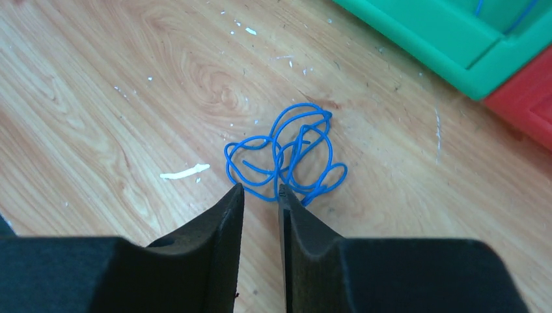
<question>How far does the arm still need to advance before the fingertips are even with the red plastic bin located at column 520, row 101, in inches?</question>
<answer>0.9in</answer>
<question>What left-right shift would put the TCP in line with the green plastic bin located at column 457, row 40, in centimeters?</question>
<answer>9.6cm to the right</answer>
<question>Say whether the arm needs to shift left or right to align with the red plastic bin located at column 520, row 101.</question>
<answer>right</answer>
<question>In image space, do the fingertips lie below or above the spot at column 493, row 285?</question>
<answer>above</answer>
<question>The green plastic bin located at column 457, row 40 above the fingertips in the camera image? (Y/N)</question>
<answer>Y</answer>
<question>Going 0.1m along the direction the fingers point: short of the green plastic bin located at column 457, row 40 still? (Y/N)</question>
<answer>N</answer>
